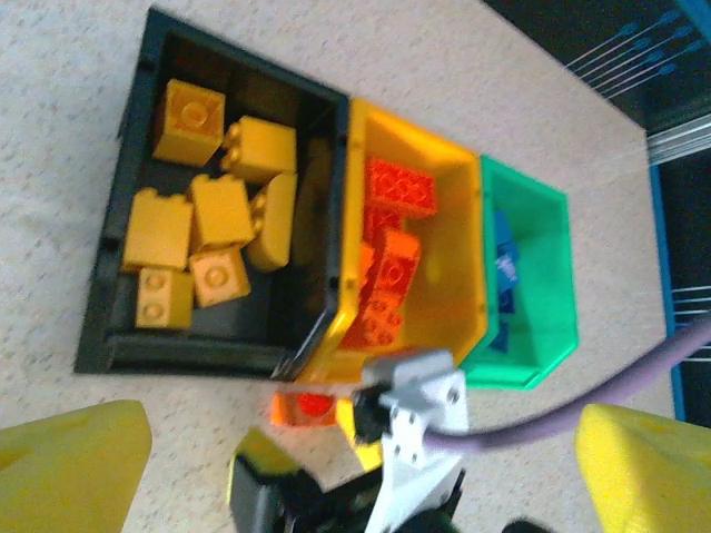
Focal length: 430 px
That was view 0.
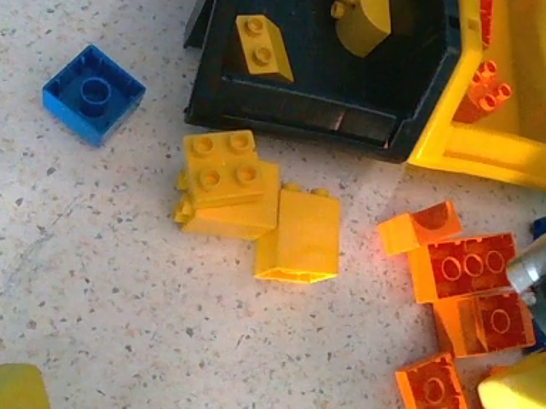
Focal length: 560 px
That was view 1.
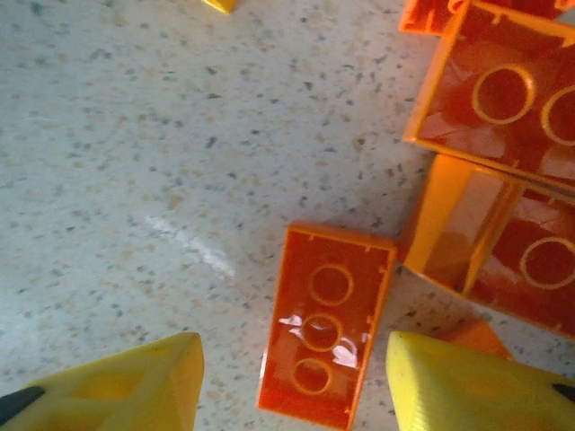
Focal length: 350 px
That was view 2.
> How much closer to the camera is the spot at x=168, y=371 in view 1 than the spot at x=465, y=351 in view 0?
2 in.
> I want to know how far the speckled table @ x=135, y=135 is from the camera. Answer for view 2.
Approx. 5 in.
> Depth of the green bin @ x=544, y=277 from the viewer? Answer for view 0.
Approx. 16 in.
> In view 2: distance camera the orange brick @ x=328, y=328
Approx. 4 in.
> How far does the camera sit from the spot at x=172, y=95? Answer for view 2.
Approx. 4 in.
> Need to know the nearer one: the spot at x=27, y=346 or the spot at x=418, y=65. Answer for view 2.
The spot at x=418, y=65.
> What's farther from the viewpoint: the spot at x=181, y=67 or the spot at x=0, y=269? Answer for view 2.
The spot at x=0, y=269.
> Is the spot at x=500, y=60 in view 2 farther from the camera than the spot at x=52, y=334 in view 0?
No.
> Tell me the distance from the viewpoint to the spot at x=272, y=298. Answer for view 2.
Approx. 5 in.
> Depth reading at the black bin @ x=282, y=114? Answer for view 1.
Approx. 11 in.
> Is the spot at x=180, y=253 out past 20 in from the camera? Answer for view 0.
No.
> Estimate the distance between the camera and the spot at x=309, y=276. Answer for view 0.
Approx. 10 in.
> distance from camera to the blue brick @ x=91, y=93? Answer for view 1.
Approx. 10 in.
